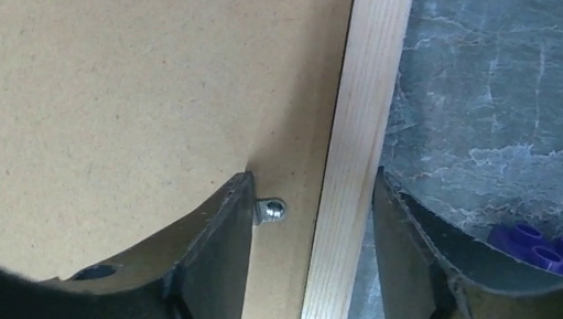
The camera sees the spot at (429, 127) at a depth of 15.2 centimetres.
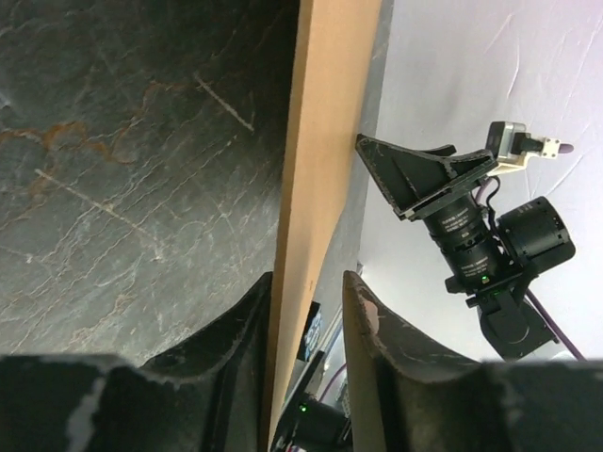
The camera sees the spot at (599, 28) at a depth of 46.0 centimetres.
